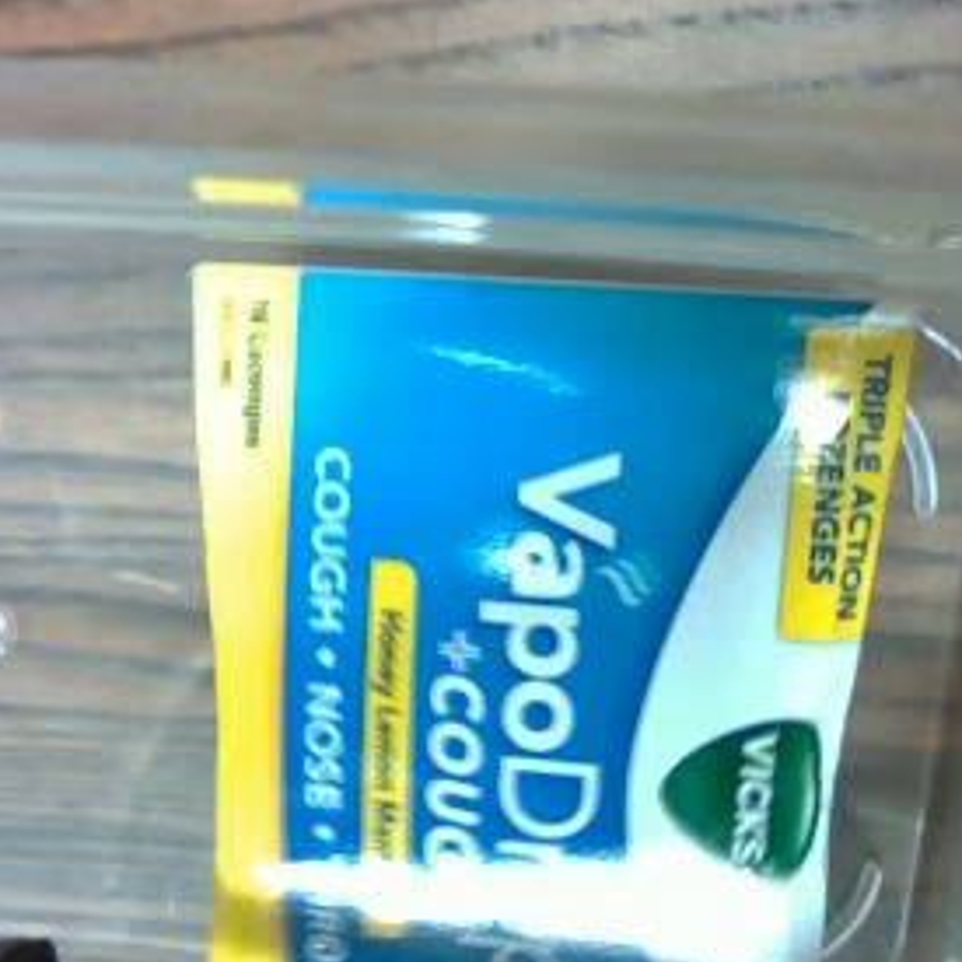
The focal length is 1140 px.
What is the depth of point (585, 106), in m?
0.150
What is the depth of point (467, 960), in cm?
14.1
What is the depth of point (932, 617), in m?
0.163
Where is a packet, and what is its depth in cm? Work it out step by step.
Location: (543, 477)
Edge pixels: (219, 665), (836, 749)
Size in pixels = sqrt((836 - 219)^2 + (749 - 665)^2) = 623 px
True size: about 7.3 cm
Distance from the camera = focal length * true size / size in pixels = 1140 * 7.3 / 623 = 13.4 cm
